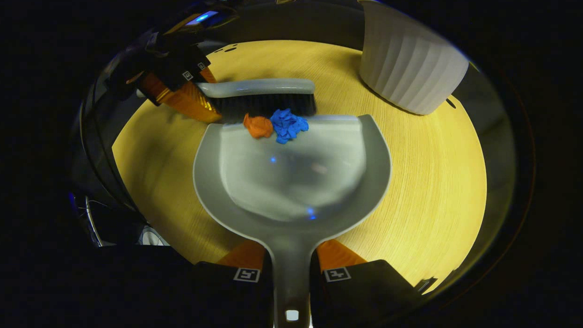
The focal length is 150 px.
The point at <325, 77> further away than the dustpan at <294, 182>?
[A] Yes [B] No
A
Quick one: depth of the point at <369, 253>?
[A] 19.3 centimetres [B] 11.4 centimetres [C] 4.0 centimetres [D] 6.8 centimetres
B
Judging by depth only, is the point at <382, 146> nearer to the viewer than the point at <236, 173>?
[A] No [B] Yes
B
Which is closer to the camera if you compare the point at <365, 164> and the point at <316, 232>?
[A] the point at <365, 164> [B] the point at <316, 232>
B
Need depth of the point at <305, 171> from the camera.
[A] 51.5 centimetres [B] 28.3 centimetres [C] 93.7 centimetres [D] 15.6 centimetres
D
